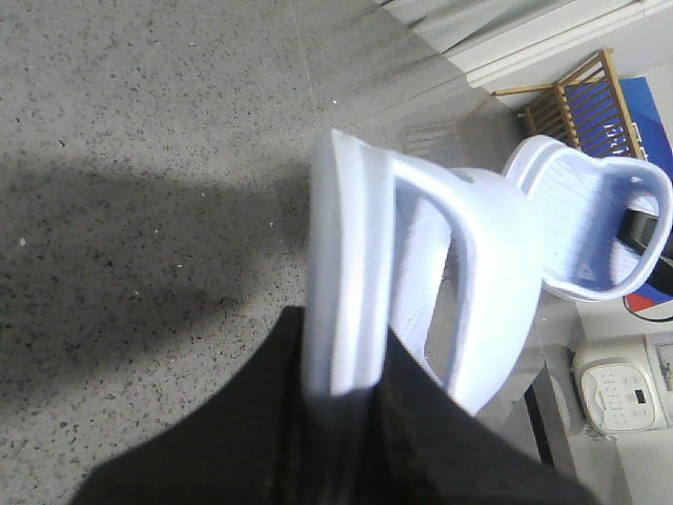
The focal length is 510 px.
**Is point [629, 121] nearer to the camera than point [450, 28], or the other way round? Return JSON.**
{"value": "point [450, 28]"}

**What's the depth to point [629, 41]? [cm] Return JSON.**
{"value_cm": 119.6}

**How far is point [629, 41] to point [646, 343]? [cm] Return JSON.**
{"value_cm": 69.2}

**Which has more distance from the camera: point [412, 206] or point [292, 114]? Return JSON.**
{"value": "point [292, 114]"}

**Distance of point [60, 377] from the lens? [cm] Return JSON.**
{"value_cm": 24.5}

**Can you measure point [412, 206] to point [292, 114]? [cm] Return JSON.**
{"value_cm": 34.3}

